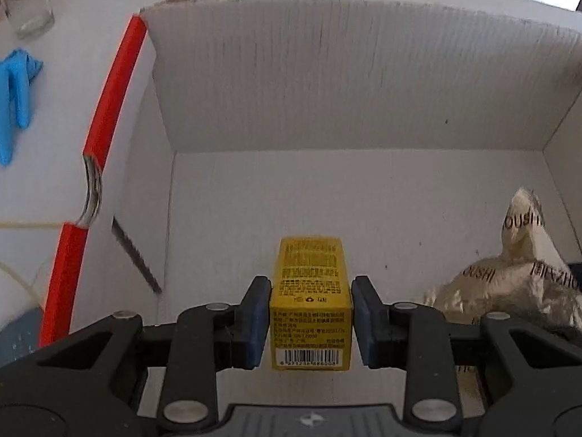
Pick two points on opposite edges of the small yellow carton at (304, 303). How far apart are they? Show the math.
Physical size ~ 2.6 cm
Edges: (270, 303), (350, 303)
Size in the image = 350 - 270 = 80 px
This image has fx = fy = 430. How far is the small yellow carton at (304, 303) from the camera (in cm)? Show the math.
Distance from the camera = focal length * physical size / size in the image = 430 * 2.6 / 80 = 14.0 cm
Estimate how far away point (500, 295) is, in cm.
17.3
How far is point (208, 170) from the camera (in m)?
0.265
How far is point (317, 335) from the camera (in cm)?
13.3
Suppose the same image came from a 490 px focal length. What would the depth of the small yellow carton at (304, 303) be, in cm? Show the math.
Distance from the camera = focal length * physical size / size in the image = 490 * 2.6 / 80 = 15.9 cm
